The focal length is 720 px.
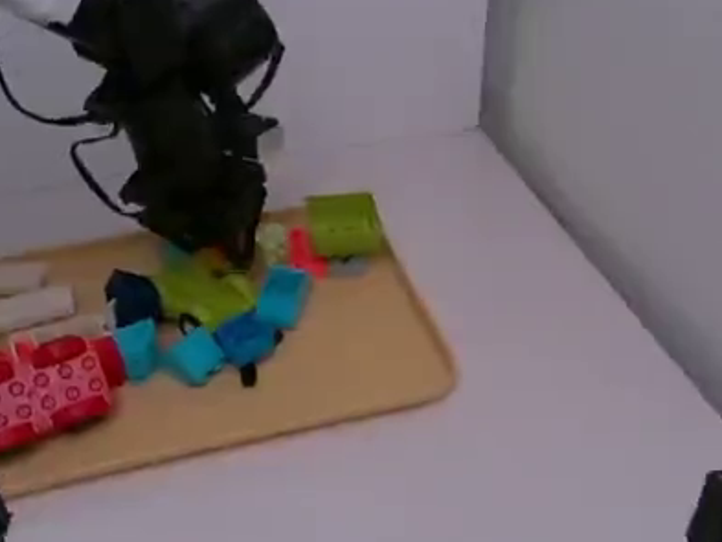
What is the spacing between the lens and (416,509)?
453 millimetres

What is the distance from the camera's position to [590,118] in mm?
660

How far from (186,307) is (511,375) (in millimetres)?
256

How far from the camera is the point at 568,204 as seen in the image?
72.7 centimetres

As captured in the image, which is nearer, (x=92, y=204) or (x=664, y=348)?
(x=664, y=348)

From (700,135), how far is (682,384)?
0.601ft

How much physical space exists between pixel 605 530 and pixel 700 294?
208 mm

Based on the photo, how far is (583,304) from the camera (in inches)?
24.00

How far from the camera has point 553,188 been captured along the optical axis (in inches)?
29.58

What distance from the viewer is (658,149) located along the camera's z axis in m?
0.572

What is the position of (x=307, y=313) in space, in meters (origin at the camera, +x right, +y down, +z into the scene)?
(-0.044, 0.034, 0.595)

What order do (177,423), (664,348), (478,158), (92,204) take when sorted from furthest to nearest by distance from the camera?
1. (478,158)
2. (92,204)
3. (664,348)
4. (177,423)

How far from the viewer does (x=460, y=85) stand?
825mm

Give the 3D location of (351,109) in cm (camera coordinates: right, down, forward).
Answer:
(-1.1, -18.2, 80.8)

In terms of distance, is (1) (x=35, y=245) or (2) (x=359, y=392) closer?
(2) (x=359, y=392)

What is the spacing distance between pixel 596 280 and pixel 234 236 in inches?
12.40

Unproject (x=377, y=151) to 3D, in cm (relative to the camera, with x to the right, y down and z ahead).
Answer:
(1.9, -13.7, 82.2)

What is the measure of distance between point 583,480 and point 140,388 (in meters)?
0.315

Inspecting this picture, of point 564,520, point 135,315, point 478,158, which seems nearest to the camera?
point 564,520

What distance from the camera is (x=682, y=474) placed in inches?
18.64

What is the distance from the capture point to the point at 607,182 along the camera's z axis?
650 millimetres

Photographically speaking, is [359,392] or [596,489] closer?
[596,489]

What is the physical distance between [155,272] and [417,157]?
332mm
